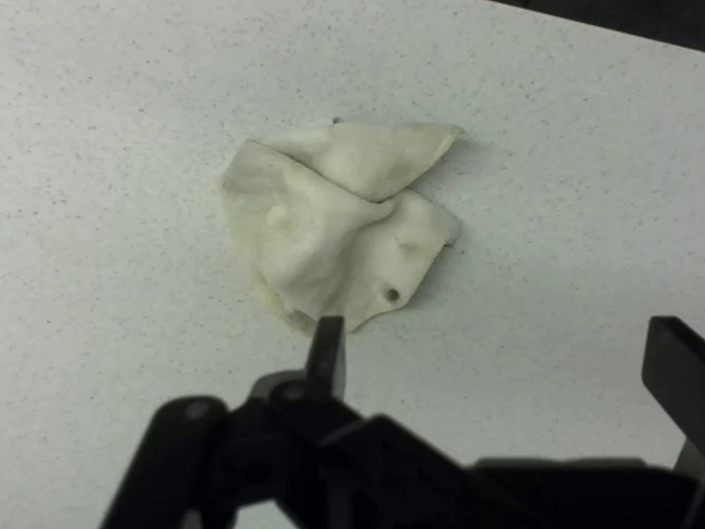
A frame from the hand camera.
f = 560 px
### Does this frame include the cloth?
Yes.

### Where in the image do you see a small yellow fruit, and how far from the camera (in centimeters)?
I don't see the small yellow fruit anywhere in the frame.

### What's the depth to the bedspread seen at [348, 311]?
I don't see the bedspread anywhere in the frame.

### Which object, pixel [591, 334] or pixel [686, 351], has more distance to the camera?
Pixel [591, 334].

